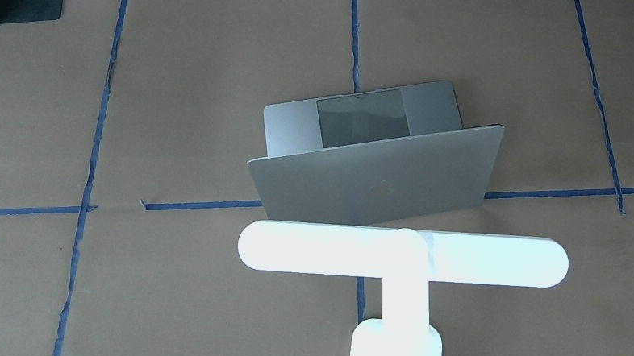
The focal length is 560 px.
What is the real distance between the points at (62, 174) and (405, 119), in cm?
52.5
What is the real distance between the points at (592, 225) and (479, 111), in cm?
24.7
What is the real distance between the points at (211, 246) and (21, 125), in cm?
36.5
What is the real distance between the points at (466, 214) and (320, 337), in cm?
27.2
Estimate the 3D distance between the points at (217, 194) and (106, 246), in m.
0.17
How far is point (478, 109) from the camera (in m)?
0.91
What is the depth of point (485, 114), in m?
0.91
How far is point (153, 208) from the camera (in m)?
0.82
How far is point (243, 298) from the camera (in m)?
0.77
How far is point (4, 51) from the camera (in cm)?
91.5
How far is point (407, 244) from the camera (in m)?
0.46
